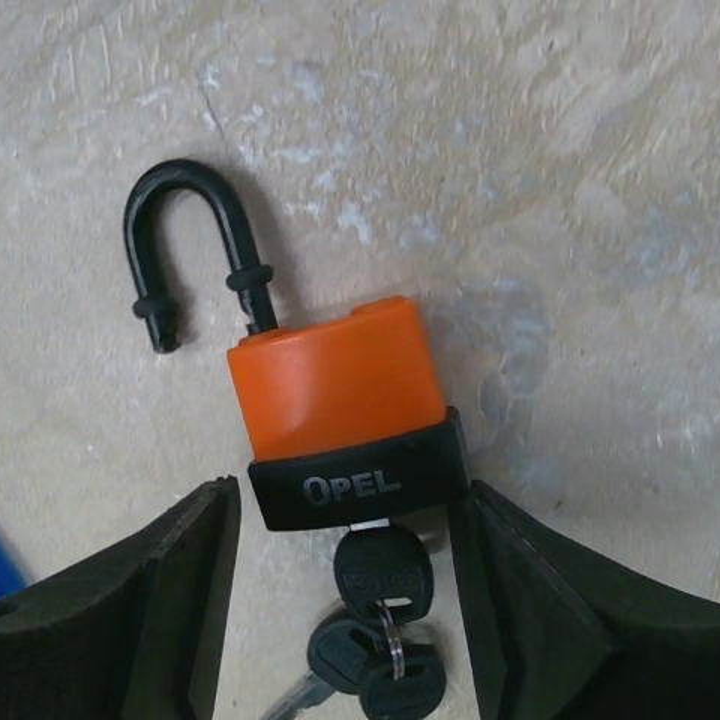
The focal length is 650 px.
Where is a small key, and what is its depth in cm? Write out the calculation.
Position in the image: (383, 573)
Edge pixels: (338, 583), (430, 569)
Size in the image = √((430 − 338)² + (583 − 569)²) = 93 px
True size ≈ 2.1 cm
Depth = focal length × true size / size in the image = 650 × 2.1 / 93 = 14.7 cm
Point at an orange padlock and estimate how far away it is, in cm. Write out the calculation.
Position in the image: (353, 428)
Edge pixels: (181, 161), (403, 514)
Size in the image = √((403 − 181)² + (514 − 161)²) = 417 px
True size ≈ 8.8 cm
Depth = focal length × true size / size in the image = 650 × 8.8 / 417 = 13.7 cm
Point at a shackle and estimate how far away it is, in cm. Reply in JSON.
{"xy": [180, 173], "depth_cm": 14.0}
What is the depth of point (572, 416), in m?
0.14
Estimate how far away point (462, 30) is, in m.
0.13
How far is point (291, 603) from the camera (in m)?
0.17
